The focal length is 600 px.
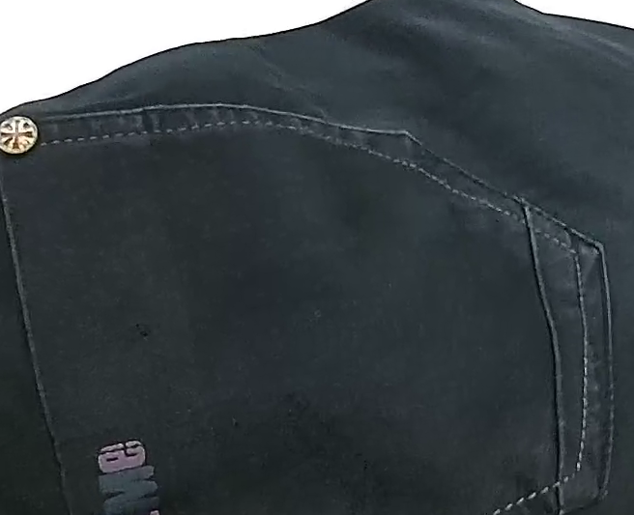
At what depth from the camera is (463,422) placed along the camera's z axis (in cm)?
12.0

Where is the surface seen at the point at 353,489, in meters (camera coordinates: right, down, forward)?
(0.007, 0.045, 0.111)

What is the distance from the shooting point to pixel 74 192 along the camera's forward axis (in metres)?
0.125

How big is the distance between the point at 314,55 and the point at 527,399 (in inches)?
4.25

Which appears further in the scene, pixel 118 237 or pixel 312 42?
pixel 312 42

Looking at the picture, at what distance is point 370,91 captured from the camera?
0.160 meters

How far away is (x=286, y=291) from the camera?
12.3 cm

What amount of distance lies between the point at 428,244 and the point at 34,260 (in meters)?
0.086

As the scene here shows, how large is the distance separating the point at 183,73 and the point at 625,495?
0.148 meters

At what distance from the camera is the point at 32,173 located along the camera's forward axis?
0.126m

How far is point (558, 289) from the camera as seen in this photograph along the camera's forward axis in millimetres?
138

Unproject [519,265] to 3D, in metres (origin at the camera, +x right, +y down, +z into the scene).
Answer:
(0.048, 0.001, 0.139)

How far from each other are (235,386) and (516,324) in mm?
65

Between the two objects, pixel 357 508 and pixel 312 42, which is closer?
pixel 357 508

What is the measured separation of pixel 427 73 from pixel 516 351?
8.3 cm

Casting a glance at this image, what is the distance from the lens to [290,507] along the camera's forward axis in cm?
10.8

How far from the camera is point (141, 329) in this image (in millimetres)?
115

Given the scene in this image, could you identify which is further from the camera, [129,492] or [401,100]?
[401,100]

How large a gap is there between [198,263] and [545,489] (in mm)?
90

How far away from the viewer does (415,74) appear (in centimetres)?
16.6

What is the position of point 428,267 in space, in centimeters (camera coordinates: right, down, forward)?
(2.5, 0.2, 13.3)
